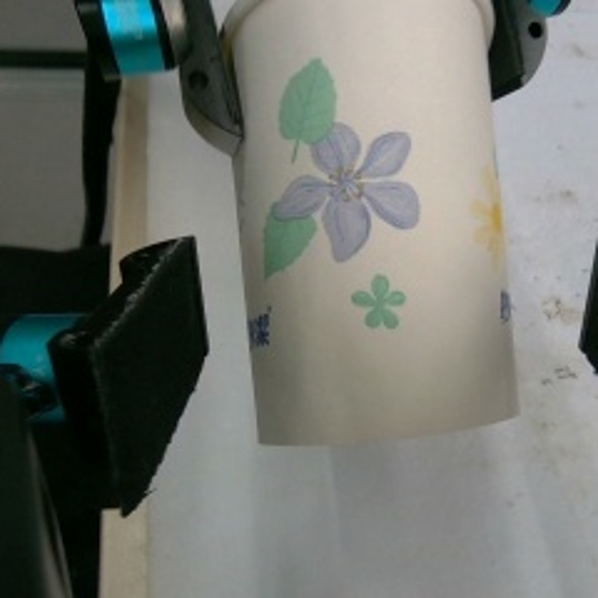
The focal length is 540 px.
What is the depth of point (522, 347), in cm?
22.5
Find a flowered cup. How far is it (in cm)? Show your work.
Pixel: (367, 178)
Edges: (240, 225), (499, 209)
Size in pixels = √((499 − 240)² + (225 − 209)²) = 259 px
Physical size ≈ 4.7 cm
Distance from the camera = focal length × physical size ÷ size in pixels = 540 × 4.7 ÷ 259 = 9.8 cm
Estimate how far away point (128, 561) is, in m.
0.166
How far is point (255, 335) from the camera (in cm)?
9.6
